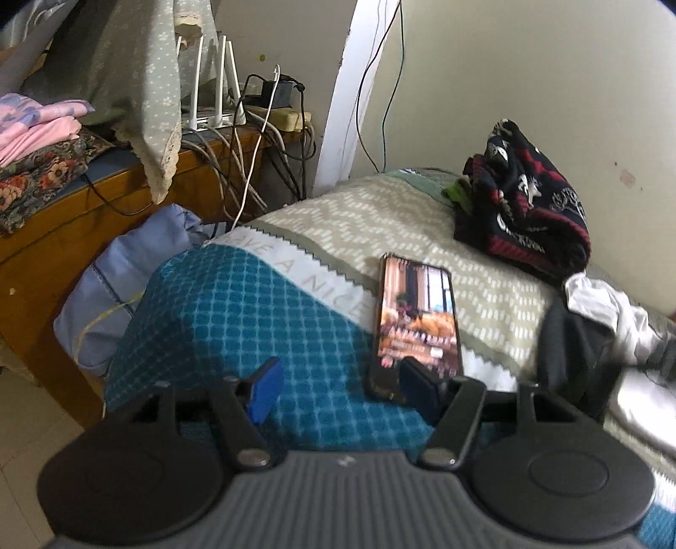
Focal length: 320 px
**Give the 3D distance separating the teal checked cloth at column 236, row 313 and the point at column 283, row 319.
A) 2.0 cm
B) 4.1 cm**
B

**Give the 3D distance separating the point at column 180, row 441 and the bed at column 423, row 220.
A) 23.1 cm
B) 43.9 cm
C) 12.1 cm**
B

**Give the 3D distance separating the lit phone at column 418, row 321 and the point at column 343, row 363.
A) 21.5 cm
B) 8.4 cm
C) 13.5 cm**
B

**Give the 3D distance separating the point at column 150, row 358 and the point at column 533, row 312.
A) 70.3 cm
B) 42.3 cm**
B

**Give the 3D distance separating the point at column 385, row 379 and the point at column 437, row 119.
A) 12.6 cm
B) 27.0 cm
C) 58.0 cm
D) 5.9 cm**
C

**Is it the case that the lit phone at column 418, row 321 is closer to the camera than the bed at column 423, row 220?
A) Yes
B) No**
A

